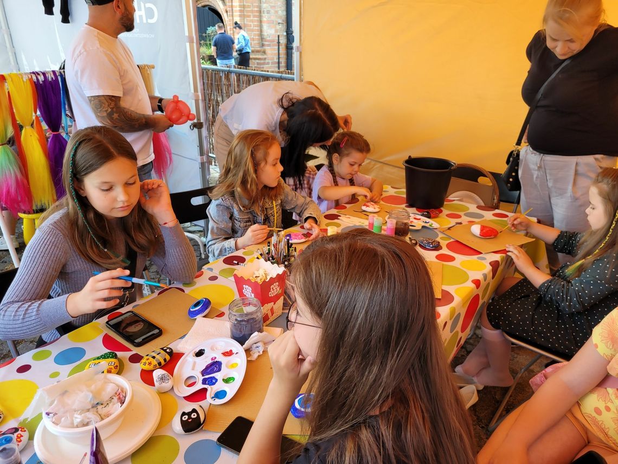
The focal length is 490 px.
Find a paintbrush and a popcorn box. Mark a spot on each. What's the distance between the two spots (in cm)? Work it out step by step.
Paintbrush: at (136, 280), depth ~ 111.5 cm
Popcorn box: at (264, 287), depth ~ 115.6 cm
Difference in the image plane ~ 28.6 cm
Depth difference = 115.6 - 111.5 = 4.1 cm
Total distance = sqrt(difference in the image plane**2 + depth difference**2) = sqrt(28.6**2 + 4.1**2) = 28.9 cm
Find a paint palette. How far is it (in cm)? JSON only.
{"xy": [211, 370], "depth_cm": 101.2}
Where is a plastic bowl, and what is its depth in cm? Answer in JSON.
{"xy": [101, 425], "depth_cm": 81.9}
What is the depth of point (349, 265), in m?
0.770
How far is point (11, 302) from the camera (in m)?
1.148
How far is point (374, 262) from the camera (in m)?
0.766
